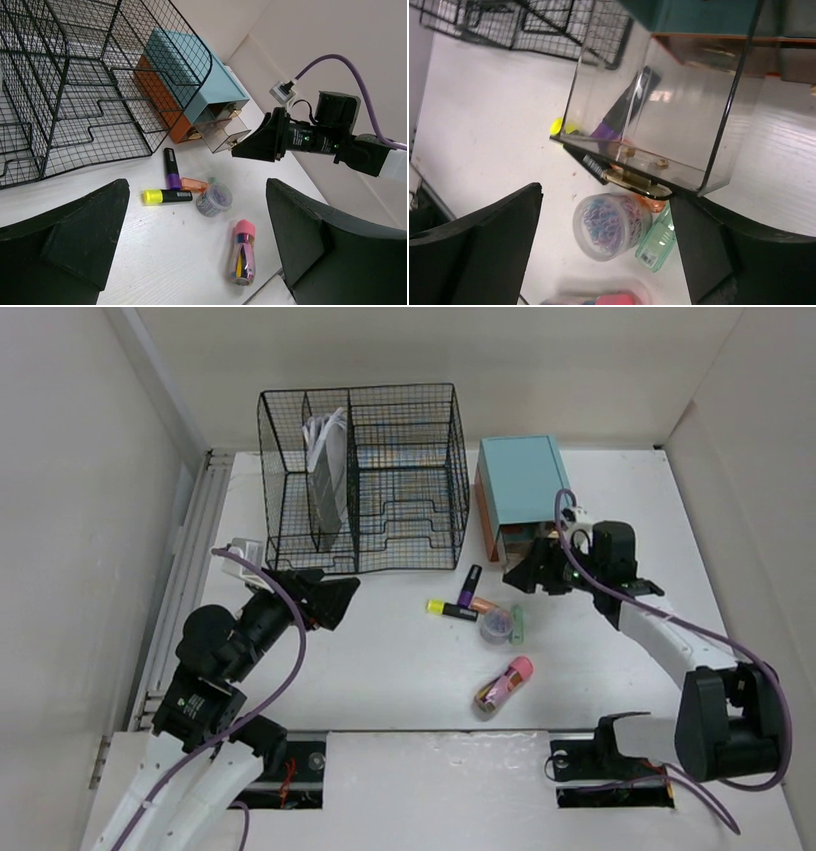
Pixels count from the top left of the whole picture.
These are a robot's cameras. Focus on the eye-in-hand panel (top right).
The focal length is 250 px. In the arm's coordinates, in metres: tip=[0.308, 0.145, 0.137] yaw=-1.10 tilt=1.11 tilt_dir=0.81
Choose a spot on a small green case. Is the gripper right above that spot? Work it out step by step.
Small green case: at (657, 238)
Going straight down, the gripper lands at: (673, 186)
Error right in the image ~ -0.016 m
Error up in the image ~ -0.048 m
Image right, in the arm's axes = (cos(yaw), sin(yaw)) = (cos(-1.10), sin(-1.10)) = (0.454, -0.891)
Image up, in the arm's axes = (-sin(yaw), cos(yaw)) = (0.891, 0.454)
Move = error right * image right + error up * image up = -0.016 * (0.454, -0.891) + (-0.048) * (0.891, 0.454) = (-0.050, -0.008) m
Goal = tip + move = (0.308, 0.145) + (-0.050, -0.008) = (0.258, 0.137) m
Length of the move = sqrt((-0.050)**2 + (-0.008)**2) = 0.051 m
Lined up (within 0.02 m)? 0.051 >= 0.02, so no
